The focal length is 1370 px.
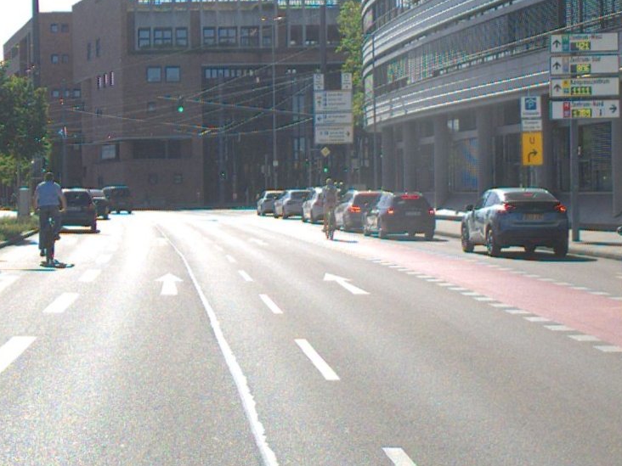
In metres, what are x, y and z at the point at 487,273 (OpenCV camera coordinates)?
(3.09, 0.67, 24.41)

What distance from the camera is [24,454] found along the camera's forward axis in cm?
802

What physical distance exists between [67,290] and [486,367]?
9.69 metres

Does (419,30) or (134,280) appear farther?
(419,30)

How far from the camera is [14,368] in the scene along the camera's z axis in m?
11.8

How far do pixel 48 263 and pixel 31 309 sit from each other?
9.84m

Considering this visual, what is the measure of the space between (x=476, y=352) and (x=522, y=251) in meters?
18.8

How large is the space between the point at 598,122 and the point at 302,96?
115 ft

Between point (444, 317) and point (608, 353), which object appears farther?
point (444, 317)

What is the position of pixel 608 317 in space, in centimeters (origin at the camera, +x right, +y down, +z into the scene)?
(352, 95, 1661)

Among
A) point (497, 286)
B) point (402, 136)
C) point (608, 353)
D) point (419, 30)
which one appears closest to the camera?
point (608, 353)

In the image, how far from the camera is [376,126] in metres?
69.3

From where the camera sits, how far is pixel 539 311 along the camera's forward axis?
17.4 metres

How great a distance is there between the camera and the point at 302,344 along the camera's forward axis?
45.6 ft

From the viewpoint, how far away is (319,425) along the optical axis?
9.20 metres

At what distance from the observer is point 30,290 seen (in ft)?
67.3

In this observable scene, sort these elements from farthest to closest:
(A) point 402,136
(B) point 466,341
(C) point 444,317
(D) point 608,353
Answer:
(A) point 402,136
(C) point 444,317
(B) point 466,341
(D) point 608,353

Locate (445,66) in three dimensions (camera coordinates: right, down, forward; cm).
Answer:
(559, -660, 5732)

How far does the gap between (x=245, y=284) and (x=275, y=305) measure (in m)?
3.70

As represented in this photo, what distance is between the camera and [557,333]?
14874 millimetres

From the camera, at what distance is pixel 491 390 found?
10818 millimetres

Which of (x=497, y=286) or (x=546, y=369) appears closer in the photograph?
(x=546, y=369)

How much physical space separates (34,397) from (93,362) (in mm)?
2170
